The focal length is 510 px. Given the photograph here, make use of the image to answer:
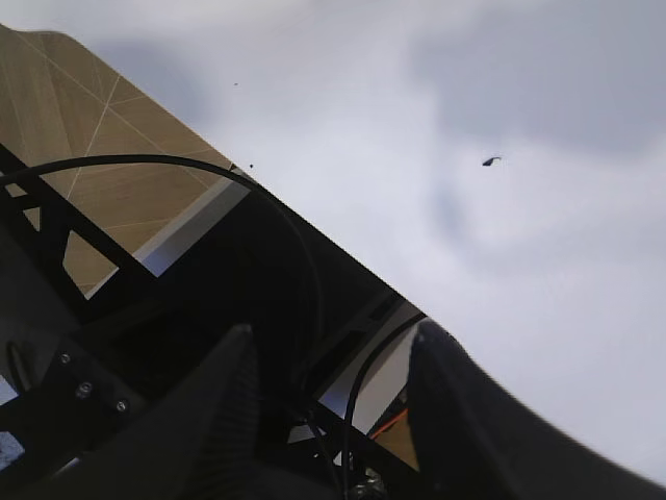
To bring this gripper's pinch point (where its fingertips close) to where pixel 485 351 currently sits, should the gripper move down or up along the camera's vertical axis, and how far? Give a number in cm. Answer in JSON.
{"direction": "down", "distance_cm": 4.3}

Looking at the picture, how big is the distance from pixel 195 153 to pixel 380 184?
103.7 centimetres

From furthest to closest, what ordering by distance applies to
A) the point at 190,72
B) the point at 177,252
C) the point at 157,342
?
the point at 177,252 > the point at 157,342 > the point at 190,72

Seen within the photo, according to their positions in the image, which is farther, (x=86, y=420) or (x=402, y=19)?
(x=86, y=420)

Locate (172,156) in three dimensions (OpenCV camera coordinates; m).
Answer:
(-0.116, -0.052, 0.363)

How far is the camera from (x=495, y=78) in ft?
0.834

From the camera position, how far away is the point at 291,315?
536mm

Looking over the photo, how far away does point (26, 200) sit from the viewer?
0.451 metres

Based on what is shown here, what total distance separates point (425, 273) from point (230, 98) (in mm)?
155

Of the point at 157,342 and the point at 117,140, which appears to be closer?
the point at 157,342

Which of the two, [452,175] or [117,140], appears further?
[117,140]

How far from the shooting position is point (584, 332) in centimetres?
26.7

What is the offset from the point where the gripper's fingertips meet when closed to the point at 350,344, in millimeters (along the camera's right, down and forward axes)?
(21, 124, 547)

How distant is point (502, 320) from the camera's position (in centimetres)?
28.0

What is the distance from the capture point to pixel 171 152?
4.153ft

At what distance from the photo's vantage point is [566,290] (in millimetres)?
265

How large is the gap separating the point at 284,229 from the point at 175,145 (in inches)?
30.99

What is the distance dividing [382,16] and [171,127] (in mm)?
1074

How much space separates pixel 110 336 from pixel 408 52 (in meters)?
0.295

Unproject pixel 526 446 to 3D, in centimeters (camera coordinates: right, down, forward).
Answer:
(2.6, 3.0, 7.0)

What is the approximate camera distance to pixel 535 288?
0.886 ft

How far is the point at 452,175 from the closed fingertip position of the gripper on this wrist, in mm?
173

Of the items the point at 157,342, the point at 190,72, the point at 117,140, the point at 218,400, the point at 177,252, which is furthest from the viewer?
the point at 117,140

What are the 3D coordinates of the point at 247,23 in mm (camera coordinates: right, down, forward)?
(-50, -118, 293)

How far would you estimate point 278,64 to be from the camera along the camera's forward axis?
292mm

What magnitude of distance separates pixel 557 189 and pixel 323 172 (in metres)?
0.125

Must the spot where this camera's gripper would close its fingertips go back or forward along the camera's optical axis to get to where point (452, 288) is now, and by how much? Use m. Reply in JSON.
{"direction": "forward", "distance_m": 0.165}
